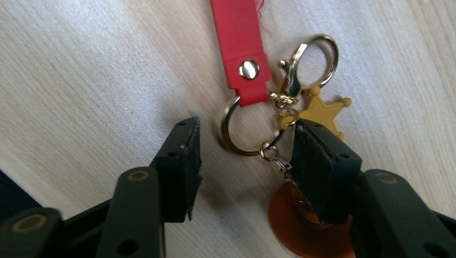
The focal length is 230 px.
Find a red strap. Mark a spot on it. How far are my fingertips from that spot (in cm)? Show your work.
Where the fingertips would meet: pixel (246, 142), depth ≈ 11.2 cm
Red strap: pixel (234, 13), depth ≈ 8.7 cm
Forward = object depth − fingertip depth = 8.7 − 11.2 = -2.5 cm
Right of the fingertips ≈ -0.6 cm
Down from the fingertips ≈ -4.9 cm
Total distance = √(forward² + right² + down²) = √((-2.5)² + (-0.6)² + (-4.9)²) = 5.5 cm
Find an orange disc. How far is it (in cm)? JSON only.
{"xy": [304, 233], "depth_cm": 11.0}
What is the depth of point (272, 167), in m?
0.113
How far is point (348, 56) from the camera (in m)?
0.098
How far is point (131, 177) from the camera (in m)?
0.066
